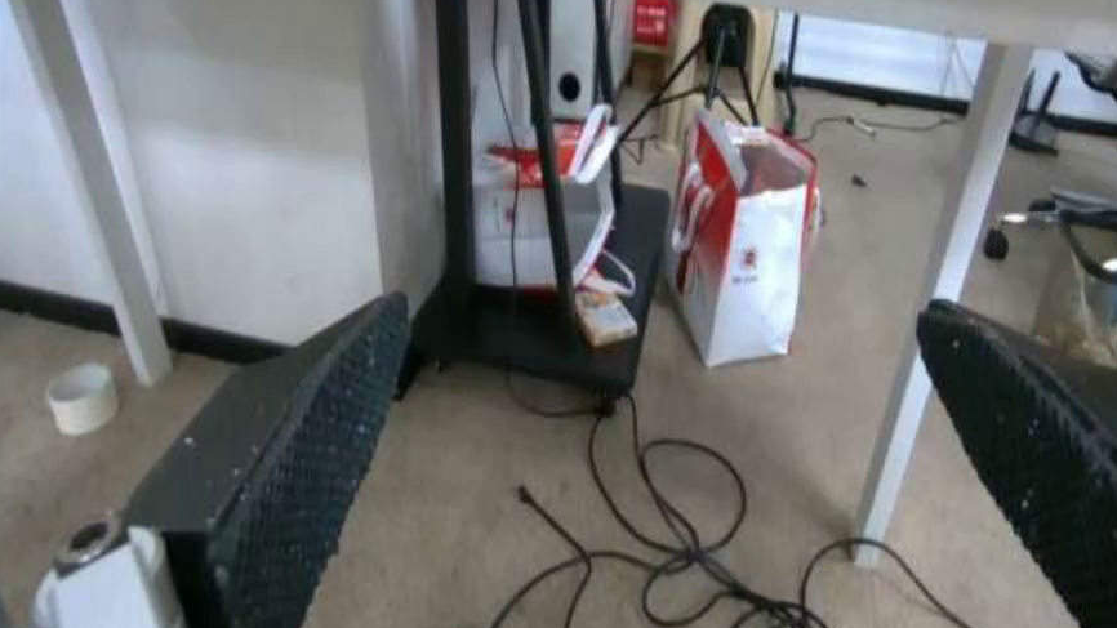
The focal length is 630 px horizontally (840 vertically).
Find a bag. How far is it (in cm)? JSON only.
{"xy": [746, 210], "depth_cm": 115.4}
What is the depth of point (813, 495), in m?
1.06
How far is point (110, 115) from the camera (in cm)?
101.3
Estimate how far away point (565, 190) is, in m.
1.26
